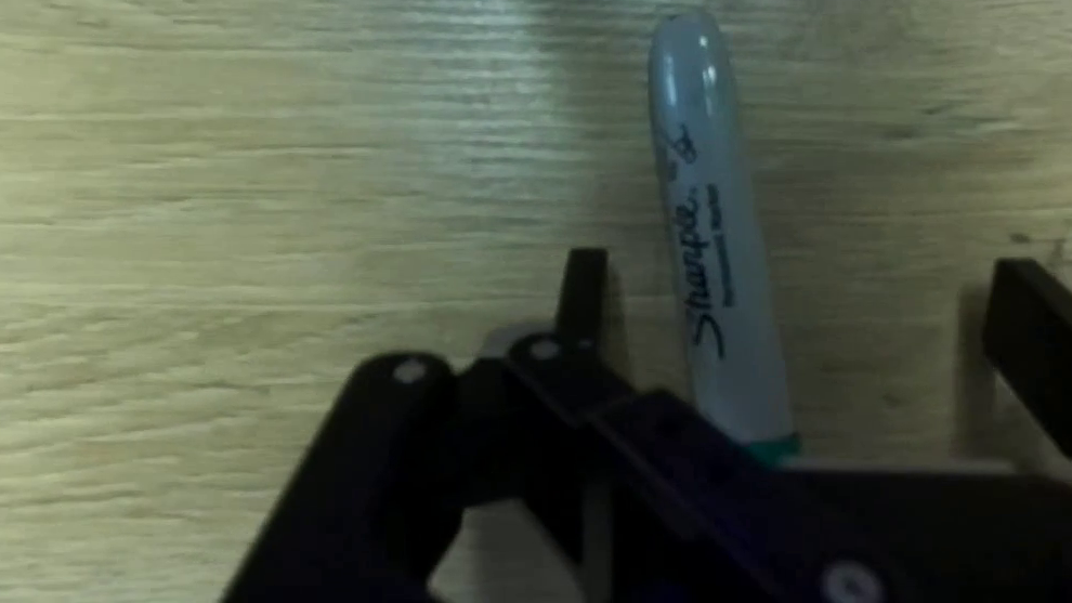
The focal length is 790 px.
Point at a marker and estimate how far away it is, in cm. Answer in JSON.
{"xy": [710, 225], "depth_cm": 15.8}
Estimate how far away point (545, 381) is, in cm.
11.0
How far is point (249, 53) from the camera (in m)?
0.175
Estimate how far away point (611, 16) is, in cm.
17.7
